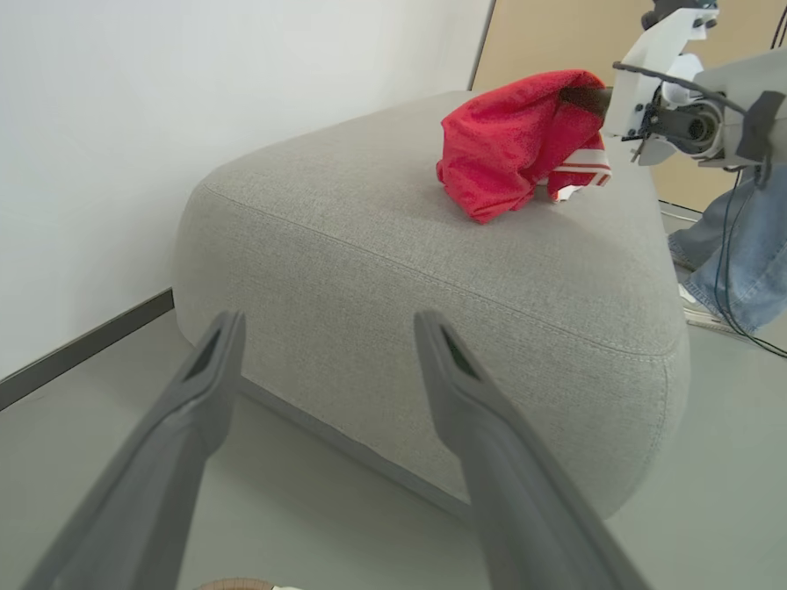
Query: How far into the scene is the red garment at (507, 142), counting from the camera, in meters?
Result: 0.399
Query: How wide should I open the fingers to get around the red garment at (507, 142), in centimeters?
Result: 10.6
